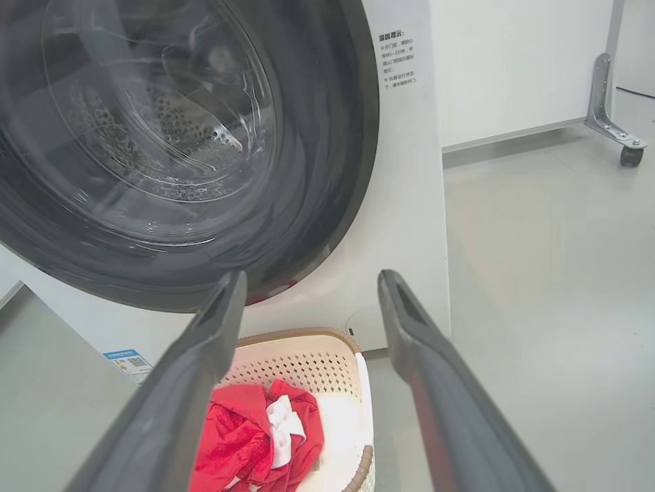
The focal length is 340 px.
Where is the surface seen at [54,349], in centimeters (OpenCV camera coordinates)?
(-73.8, 27.8, 86.7)

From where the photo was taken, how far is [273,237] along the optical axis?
42.8 centimetres

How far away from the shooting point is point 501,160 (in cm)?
108.2

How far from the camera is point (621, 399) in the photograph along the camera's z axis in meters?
0.436

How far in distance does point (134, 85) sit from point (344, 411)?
0.518 meters

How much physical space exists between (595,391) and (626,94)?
1289 millimetres

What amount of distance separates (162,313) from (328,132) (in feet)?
1.279

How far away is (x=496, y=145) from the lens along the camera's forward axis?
1179 mm

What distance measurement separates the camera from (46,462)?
1.917 ft

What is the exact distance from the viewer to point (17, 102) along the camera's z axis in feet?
1.211

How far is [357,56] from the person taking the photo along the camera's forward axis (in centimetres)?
32.2

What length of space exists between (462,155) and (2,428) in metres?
1.477

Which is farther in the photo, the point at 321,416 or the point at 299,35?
the point at 321,416

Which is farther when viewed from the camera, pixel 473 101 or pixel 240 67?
pixel 473 101

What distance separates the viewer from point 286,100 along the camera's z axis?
14.19 inches

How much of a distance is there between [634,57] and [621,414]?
1398 millimetres

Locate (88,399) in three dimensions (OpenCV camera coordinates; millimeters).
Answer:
(-521, 333, 692)

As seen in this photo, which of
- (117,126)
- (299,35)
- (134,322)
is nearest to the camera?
(299,35)

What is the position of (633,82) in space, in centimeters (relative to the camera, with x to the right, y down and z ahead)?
(112.6, -60.3, 124.1)

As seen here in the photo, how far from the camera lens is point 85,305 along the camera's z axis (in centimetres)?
52.7

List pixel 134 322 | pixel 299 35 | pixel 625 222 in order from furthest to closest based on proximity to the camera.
pixel 625 222 → pixel 134 322 → pixel 299 35

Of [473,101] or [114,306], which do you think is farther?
[473,101]

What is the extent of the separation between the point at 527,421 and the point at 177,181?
58.1 cm
